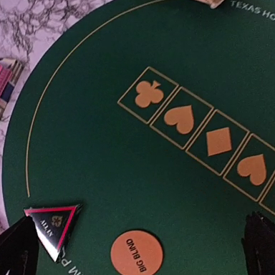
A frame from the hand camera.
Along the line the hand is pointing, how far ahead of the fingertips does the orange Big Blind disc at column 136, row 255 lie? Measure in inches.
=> About 2.4in, forward only.
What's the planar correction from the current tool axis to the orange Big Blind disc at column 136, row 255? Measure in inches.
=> Approximately 0.2in left and 5.0in down.
